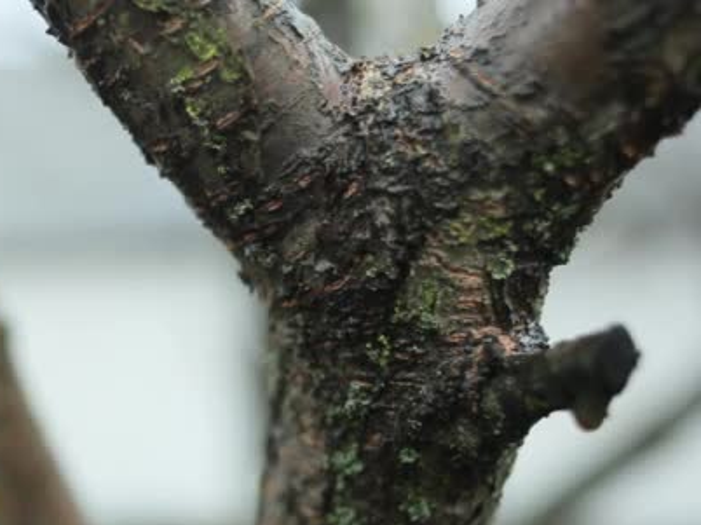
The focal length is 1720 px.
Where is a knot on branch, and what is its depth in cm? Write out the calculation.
Position in the image: (565, 381)
Opposite edges: (487, 407), (637, 354)
Apparent span = sqrt((637 - 487)^2 + (407 - 354)^2) = 159 px
True span ≈ 5.0 cm
Depth = focal length * true span / apparent span = 1720 * 5.0 / 159 = 54.1 cm
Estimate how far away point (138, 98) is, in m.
0.616
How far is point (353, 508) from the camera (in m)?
0.694
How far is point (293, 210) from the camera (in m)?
0.627
